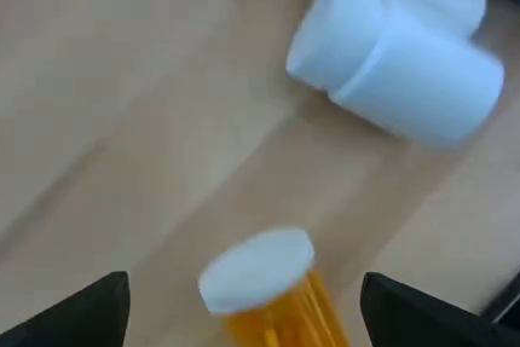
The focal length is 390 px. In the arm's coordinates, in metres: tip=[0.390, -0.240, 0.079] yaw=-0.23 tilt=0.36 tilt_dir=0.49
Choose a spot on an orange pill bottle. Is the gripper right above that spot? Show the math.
Orange pill bottle: at (263, 290)
Spot straight below the gripper: (185, 244)
Error right in the picture ≈ 0.023 m
Error up in the picture ≈ -0.014 m
Picture right, in the arm's axes = (cos(yaw), sin(yaw)) = (cos(-0.23), sin(-0.23)) = (0.974, -0.228)
Picture up, in the arm's axes = (-sin(yaw), cos(yaw)) = (0.228, 0.974)
Move = error right × picture right + error up × picture up = 0.023 × (0.974, -0.228) + (-0.014) × (0.228, 0.974) = (0.019, -0.019) m
Goal = tip + move = (0.390, -0.240) + (0.019, -0.019) = (0.409, -0.259) m
Distance to move = √(0.019² + (-0.019)²) = 0.027 m
Lined up (within 0.02 m)? 0.027 ≥ 0.02, so no
